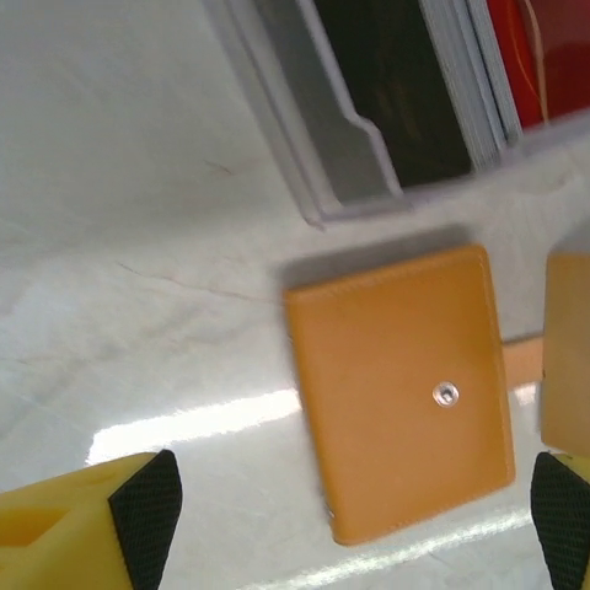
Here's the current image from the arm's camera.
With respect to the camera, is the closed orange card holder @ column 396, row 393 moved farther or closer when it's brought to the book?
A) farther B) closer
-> B
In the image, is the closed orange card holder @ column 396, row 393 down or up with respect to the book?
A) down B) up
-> A
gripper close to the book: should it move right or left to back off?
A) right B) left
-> B
